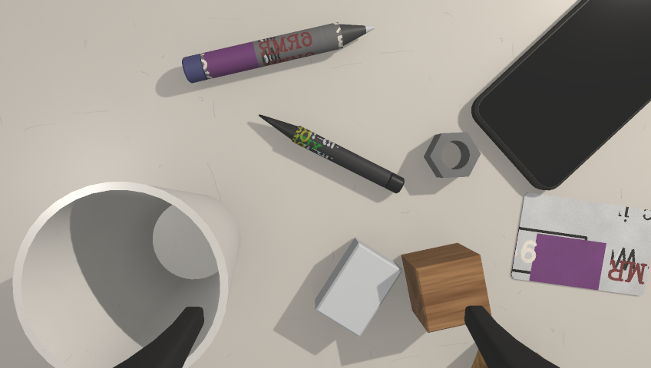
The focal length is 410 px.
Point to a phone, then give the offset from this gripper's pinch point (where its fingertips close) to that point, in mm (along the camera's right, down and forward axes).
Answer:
(570, 90), offset (142, -92, 129)

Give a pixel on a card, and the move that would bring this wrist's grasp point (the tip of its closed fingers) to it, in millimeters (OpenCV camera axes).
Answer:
(583, 244), offset (157, 1, 141)

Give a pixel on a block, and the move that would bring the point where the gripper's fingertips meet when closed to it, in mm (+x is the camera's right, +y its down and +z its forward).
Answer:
[357,287], offset (16, 21, 117)

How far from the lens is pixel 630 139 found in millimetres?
255

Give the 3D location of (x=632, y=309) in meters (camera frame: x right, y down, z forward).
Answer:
(0.193, 0.079, 0.261)

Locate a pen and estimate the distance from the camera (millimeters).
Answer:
(338,155), 238 millimeters

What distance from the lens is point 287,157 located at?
0.810 ft

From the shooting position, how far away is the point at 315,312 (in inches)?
9.93

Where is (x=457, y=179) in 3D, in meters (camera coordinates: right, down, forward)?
(0.080, -0.003, 0.252)

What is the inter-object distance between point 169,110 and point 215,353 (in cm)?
14.9

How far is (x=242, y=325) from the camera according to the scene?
0.251 m

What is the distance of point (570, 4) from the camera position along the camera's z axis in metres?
0.250

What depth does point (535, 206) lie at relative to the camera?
0.254 meters

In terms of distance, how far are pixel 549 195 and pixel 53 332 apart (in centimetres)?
26.3

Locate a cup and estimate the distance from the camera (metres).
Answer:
[123, 271], 0.209 metres

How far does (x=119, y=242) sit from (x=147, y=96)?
0.087 m

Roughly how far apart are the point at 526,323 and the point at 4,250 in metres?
0.317

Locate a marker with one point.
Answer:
(270, 50)

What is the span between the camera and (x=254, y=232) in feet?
0.815

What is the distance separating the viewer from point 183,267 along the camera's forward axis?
244 millimetres
